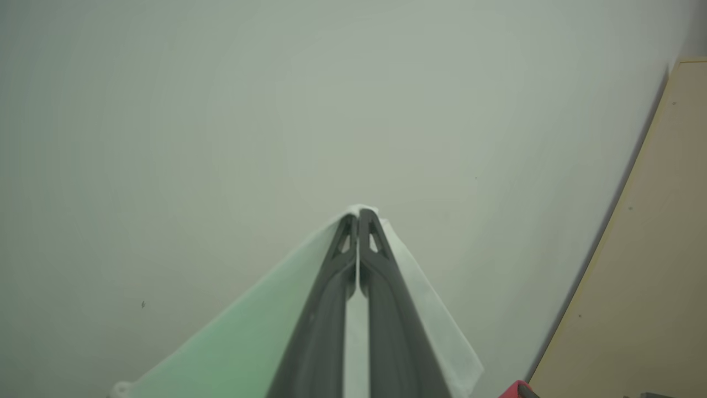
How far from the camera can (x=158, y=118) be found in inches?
11.28

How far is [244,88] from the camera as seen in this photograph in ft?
1.055

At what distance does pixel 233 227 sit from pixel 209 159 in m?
0.091

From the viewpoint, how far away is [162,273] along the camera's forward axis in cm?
32.2

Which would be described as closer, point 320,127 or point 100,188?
point 100,188

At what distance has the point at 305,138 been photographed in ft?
1.212

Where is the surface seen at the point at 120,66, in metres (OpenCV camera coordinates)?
(-0.238, -0.149, 0.261)

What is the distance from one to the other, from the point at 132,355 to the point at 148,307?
67 millimetres

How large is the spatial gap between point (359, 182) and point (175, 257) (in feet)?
0.886

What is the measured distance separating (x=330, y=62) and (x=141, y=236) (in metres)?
0.321

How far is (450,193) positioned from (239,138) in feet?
1.267

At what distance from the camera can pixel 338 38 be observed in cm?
36.6

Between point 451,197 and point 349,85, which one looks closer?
point 349,85

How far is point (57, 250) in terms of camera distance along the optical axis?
26.4cm

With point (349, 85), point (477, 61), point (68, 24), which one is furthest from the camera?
point (477, 61)

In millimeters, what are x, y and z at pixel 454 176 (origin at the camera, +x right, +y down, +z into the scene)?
(195, -67, 516)

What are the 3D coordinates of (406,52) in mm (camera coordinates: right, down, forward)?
(83, -250, 417)

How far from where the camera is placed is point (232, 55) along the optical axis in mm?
308

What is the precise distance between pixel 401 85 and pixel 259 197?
0.278 m

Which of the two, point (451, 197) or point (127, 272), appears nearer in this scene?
point (127, 272)

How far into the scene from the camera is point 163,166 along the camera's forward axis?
0.298 metres

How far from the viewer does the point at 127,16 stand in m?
0.259

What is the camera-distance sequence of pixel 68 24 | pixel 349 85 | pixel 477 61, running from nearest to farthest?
pixel 68 24 < pixel 349 85 < pixel 477 61
